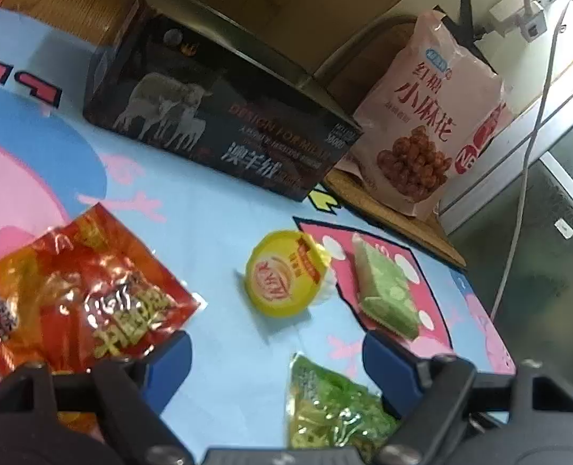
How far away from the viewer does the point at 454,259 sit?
1.877ft

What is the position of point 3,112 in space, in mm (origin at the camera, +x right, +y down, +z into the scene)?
(-159, -69, 173)

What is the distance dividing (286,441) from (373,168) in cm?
37.6

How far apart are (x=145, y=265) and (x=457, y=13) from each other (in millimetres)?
512

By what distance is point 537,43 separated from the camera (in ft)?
1.682

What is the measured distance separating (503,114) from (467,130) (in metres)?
0.086

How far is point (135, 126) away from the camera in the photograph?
23.8cm

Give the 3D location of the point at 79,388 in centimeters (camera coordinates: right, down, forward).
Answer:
(-5.1, 3.8, 8.2)

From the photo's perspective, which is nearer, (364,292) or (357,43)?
(364,292)

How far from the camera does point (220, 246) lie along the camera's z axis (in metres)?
0.231

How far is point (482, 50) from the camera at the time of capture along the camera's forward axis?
1.647 feet

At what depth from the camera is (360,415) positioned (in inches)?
7.80

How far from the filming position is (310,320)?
0.795 feet

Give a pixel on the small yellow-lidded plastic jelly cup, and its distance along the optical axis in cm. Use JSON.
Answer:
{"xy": [284, 274], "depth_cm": 21.0}

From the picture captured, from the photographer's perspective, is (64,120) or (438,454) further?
(64,120)

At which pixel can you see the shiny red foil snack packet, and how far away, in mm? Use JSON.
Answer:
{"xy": [70, 295], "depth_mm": 131}

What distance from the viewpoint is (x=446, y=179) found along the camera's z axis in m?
0.503

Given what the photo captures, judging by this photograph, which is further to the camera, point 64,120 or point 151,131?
point 151,131

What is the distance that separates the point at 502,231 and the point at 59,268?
27.82 inches
